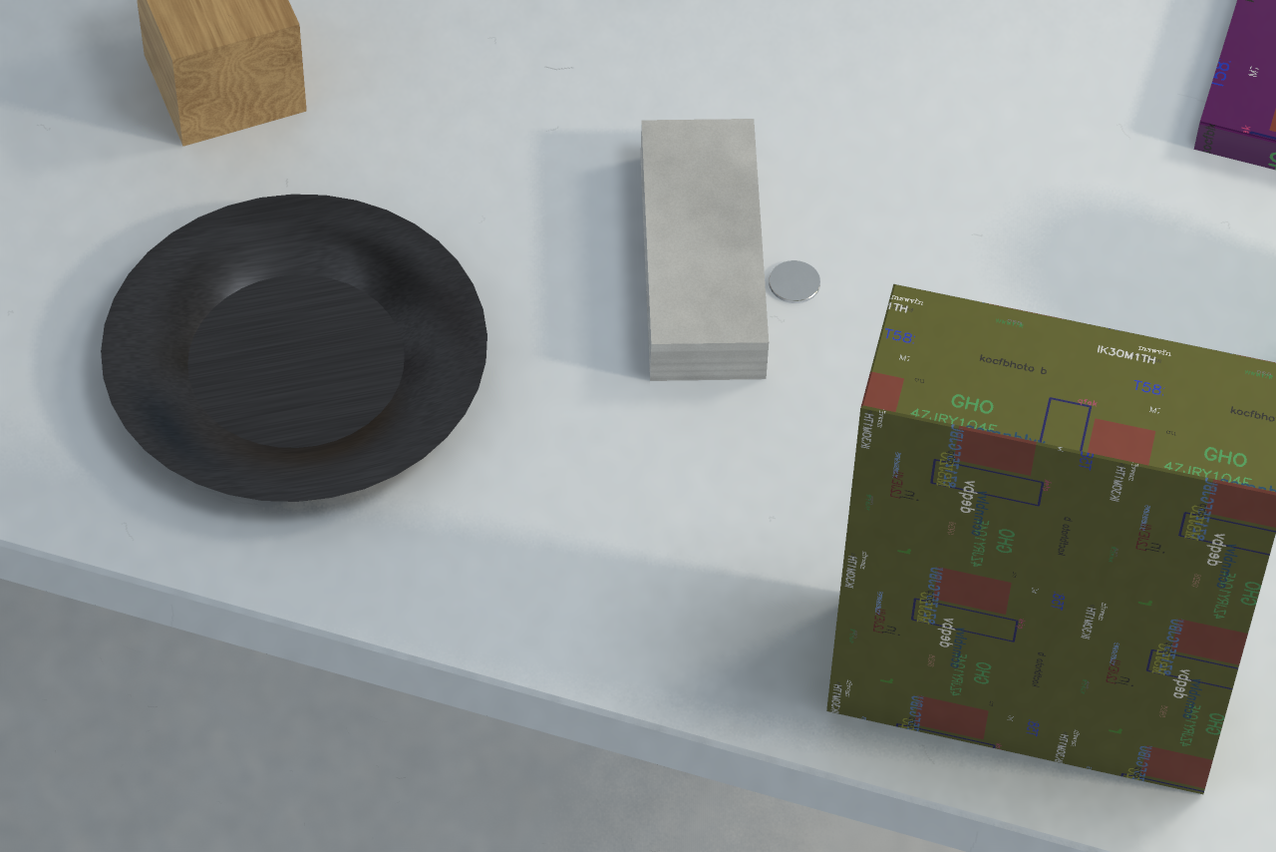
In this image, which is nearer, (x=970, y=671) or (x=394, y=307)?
(x=970, y=671)

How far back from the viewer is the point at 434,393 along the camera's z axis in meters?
1.602

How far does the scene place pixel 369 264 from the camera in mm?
1646

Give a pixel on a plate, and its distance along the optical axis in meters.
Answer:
(294, 347), 1.625 meters

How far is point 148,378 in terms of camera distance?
63.17 inches

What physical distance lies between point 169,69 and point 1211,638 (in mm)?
546

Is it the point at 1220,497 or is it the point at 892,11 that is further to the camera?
the point at 892,11

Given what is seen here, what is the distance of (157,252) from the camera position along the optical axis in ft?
5.378

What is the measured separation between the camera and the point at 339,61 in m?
1.727

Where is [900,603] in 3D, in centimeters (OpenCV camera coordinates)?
(10.2, 6.9, 145.0)

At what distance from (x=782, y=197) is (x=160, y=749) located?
855 mm

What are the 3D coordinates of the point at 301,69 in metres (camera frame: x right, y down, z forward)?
(-0.151, -0.160, 1.685)

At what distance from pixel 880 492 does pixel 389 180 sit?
14.97 inches

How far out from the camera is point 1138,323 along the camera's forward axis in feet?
5.400

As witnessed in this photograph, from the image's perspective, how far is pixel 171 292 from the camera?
163.2 cm

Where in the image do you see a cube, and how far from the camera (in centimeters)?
(223,63), 166.2 centimeters

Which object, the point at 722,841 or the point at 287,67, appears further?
the point at 722,841

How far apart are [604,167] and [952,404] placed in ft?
1.236

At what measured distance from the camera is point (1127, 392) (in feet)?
4.465
